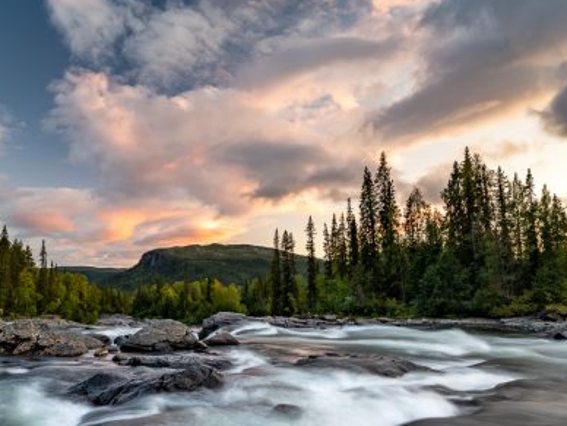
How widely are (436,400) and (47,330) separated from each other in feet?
52.6

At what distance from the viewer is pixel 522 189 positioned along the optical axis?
8200cm

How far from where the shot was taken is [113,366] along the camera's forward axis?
14.2 m

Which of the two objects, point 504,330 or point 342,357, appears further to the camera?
point 504,330

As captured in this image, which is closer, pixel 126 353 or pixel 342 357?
pixel 342 357

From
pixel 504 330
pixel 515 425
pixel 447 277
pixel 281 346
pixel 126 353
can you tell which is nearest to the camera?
pixel 515 425

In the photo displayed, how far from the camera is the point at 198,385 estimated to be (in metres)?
9.50

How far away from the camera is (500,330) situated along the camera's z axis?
116ft

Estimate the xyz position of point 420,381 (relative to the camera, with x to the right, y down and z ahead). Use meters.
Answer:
(3.14, 4.01, 11.76)

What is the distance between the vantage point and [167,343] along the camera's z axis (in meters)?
19.9

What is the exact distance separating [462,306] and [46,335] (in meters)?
47.3

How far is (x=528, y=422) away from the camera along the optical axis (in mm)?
8166

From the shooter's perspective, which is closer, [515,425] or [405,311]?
[515,425]

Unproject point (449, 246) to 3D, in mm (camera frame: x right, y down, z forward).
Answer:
(21367, 4761, 67758)

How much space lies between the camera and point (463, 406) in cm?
961

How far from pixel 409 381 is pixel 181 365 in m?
6.75

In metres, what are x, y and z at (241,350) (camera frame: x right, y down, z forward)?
(-1.83, 5.88, 20.03)

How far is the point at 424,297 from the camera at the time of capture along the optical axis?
61.1m

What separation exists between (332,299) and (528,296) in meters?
28.5

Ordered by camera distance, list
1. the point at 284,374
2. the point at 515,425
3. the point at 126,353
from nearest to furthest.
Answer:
the point at 515,425 < the point at 284,374 < the point at 126,353

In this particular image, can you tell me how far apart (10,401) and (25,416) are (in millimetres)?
1445

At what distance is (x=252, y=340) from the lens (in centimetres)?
2705

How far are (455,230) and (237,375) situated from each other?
6919cm
